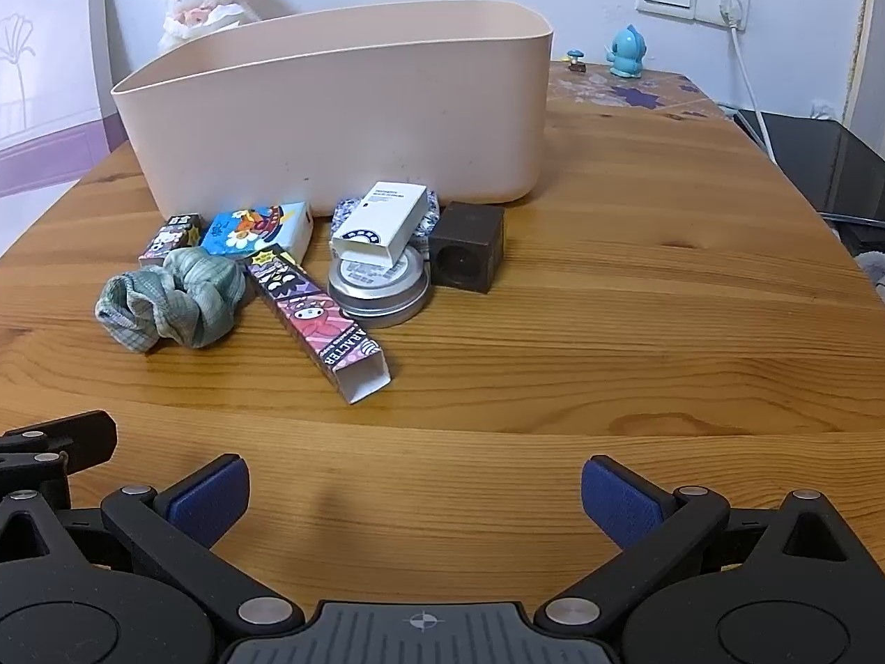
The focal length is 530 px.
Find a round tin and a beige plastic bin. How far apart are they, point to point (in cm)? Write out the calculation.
Round tin: at (373, 295), depth ~ 25.1 cm
Beige plastic bin: at (319, 106), depth ~ 27.0 cm
Gap across the image ~ 11.5 cm
Depth gap = 27.0 - 25.1 = 1.9 cm
Distance = sqrt(gap across the image**2 + depth gap**2) = sqrt(11.5**2 + 1.9**2) = 11.7 cm
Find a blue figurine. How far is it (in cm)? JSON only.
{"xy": [628, 47], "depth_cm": 54.3}
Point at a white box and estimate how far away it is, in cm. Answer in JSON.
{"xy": [373, 235], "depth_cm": 25.9}
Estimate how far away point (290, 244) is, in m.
0.289
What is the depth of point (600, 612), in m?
0.058
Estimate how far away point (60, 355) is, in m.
0.268
